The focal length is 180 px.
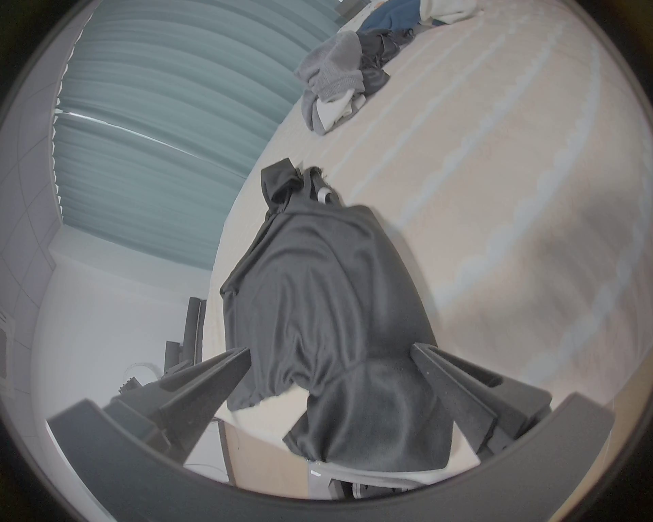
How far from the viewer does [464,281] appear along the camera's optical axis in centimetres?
9.8

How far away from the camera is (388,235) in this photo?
155 millimetres

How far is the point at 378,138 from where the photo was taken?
19.9 cm

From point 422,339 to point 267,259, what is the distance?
0.313 m

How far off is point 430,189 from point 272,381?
28.7cm

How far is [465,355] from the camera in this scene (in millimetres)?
84

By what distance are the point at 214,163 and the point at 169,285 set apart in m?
1.760

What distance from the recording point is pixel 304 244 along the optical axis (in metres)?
0.249

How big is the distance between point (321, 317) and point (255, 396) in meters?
0.222

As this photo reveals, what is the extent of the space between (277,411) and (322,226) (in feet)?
0.879

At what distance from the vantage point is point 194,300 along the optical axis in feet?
6.644

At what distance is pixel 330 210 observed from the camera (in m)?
0.192

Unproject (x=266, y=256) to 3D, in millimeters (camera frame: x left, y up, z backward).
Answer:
(125, 9, -357)

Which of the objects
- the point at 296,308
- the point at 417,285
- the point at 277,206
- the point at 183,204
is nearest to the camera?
the point at 417,285

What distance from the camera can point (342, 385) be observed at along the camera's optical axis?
0.438 ft

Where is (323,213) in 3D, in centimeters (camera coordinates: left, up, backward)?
(0.3, 5.6, -20.4)

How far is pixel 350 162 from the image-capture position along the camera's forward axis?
229mm

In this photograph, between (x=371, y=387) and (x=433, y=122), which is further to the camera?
(x=433, y=122)

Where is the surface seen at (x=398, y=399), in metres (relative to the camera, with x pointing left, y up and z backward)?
(-0.044, -0.084, -0.085)

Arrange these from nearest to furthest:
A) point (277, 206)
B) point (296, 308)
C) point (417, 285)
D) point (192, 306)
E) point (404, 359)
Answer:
point (404, 359) < point (417, 285) < point (296, 308) < point (277, 206) < point (192, 306)

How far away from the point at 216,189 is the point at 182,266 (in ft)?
4.740

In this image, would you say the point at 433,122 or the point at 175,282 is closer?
the point at 433,122
